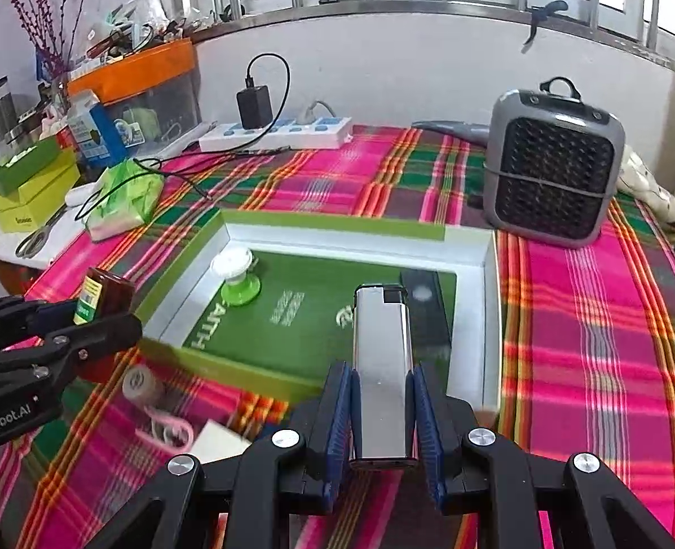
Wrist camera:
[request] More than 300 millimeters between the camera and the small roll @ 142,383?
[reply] No
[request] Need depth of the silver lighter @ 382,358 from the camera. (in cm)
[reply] 12.6 centimeters
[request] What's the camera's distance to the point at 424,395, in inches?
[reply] 3.8 inches
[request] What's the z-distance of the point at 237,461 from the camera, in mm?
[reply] 76 millimeters
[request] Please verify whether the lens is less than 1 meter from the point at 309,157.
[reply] Yes
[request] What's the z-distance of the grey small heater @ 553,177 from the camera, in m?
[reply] 0.229 meters
